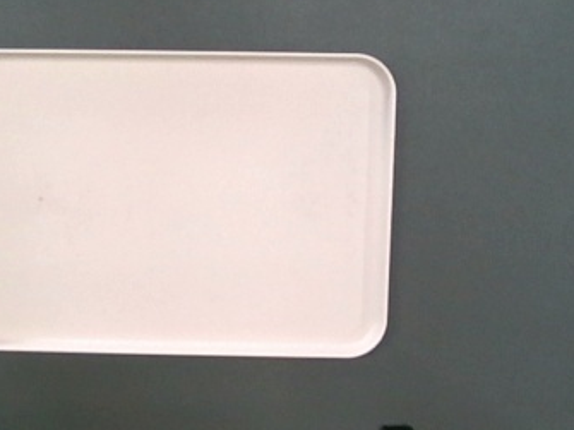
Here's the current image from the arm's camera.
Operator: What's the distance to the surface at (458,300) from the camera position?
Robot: It's 0.606 m away.
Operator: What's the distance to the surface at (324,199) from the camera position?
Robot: It's 0.584 m away.
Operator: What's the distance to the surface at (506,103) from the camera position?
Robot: It's 0.589 m away.
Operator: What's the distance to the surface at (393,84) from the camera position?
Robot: It's 0.574 m away.
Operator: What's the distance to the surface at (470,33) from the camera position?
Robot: It's 0.580 m away.
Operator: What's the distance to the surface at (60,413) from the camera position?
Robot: It's 0.582 m away.
